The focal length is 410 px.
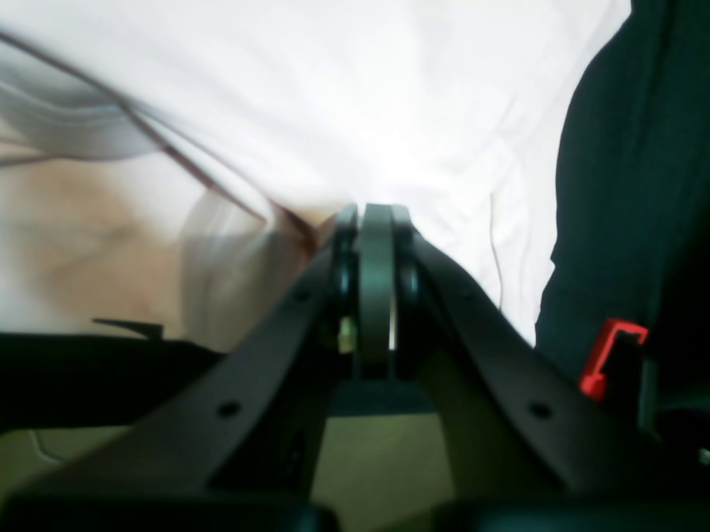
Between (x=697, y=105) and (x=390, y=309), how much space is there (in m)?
0.22

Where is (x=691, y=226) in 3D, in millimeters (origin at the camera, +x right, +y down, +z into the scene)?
(199, -23, 224)

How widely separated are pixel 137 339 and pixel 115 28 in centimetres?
10.6

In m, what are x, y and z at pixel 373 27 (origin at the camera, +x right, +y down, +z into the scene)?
(0.007, -0.085, 0.144)

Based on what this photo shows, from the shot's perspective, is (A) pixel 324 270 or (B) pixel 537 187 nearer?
(A) pixel 324 270

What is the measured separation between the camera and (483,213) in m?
0.18

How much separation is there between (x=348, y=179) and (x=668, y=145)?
0.18m

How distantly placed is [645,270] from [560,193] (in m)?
0.08

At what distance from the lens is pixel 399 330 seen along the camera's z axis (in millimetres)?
95

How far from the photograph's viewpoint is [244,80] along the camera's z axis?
13.5 cm

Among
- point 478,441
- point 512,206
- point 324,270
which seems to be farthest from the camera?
point 512,206

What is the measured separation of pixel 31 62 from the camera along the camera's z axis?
118 millimetres

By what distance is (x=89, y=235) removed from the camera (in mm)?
147

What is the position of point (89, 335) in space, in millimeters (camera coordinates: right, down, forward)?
(-98, 26, 157)

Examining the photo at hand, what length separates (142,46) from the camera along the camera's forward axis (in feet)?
0.41

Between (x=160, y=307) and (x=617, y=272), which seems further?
(x=617, y=272)

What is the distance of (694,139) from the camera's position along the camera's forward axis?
0.21m

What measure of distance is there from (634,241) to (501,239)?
89mm

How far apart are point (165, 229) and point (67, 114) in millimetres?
45

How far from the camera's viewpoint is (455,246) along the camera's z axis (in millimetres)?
181

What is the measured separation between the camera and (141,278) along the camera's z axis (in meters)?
0.16

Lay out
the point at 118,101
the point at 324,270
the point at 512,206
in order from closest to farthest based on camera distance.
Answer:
the point at 324,270 < the point at 118,101 < the point at 512,206
